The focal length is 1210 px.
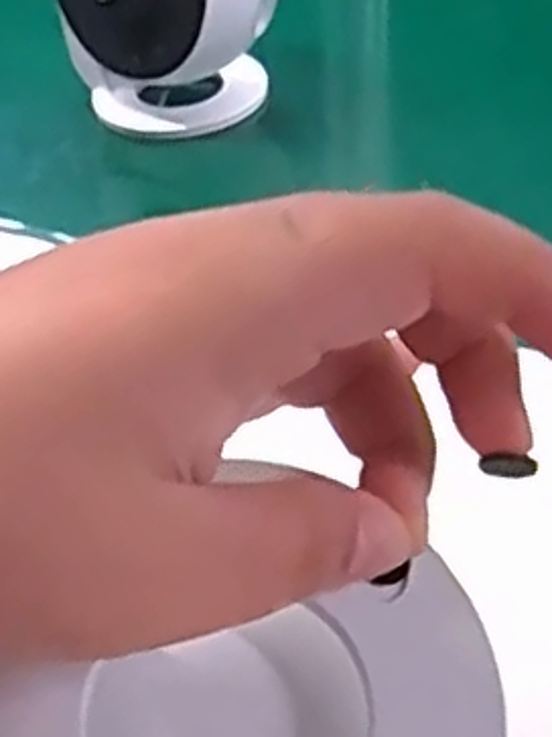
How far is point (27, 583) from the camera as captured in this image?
16.7 cm

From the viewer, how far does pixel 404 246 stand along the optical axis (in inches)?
6.80

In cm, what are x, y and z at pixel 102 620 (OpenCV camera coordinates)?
(-2.5, 3.6, 17.2)

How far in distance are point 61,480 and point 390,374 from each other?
2.70 inches

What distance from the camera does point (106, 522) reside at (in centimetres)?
16.9

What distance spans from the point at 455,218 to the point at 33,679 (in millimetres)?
104

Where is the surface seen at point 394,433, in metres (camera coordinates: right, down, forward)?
(0.021, 0.011, 0.212)

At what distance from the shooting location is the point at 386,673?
20.7 cm

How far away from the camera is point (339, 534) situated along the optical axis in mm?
194

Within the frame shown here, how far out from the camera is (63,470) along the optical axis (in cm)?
16.6

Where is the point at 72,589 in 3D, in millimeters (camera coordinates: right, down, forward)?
(-28, 31, 169)

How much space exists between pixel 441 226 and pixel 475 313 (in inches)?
0.55

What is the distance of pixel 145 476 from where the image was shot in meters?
0.17

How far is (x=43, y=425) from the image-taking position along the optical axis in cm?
16.5

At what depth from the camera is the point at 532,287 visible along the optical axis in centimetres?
17.6
